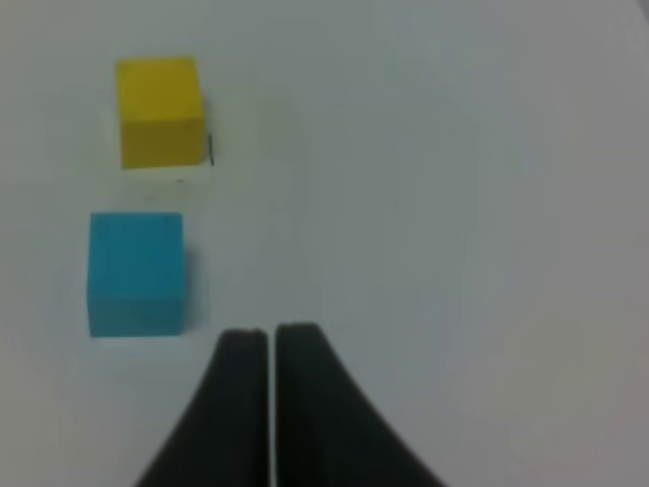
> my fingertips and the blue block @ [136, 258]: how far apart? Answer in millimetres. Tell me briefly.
The blue block @ [136, 258] lies roughly 239 millimetres from the fingertips.
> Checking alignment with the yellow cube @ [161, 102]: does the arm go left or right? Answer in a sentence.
Relative to the gripper, the yellow cube @ [161, 102] is on the left.
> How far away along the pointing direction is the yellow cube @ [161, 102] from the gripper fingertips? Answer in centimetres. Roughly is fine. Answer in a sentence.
Measured along the approach axis, the fingertips are short of the yellow cube @ [161, 102] by 28 centimetres.
